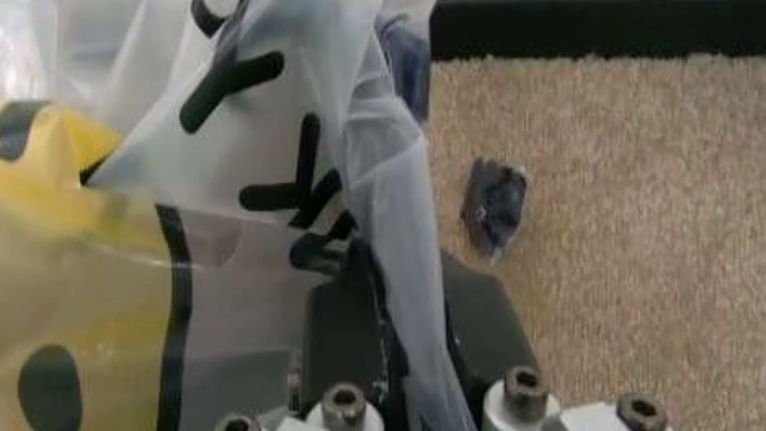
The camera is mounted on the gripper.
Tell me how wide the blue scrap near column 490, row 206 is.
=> It's about 4.3 centimeters across.
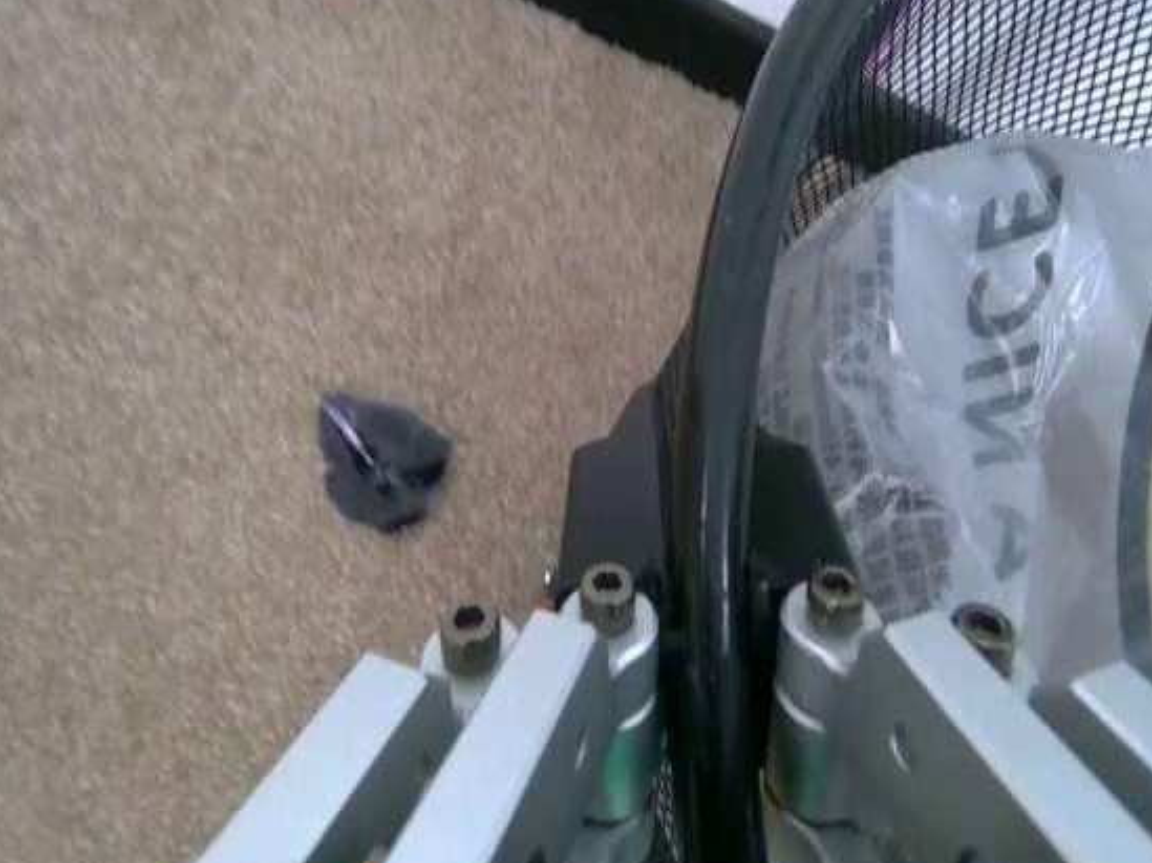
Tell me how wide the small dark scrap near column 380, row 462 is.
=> It's about 5.7 centimeters across.
